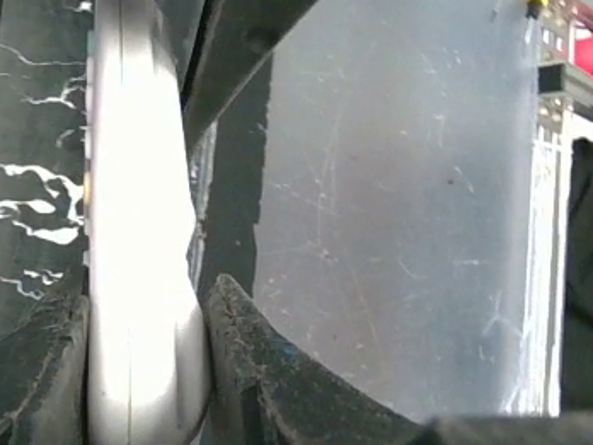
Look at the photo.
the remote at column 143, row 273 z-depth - 124 millimeters
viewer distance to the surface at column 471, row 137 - 718 millimeters
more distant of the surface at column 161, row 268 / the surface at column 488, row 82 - The surface at column 488, row 82
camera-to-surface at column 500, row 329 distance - 759 millimeters
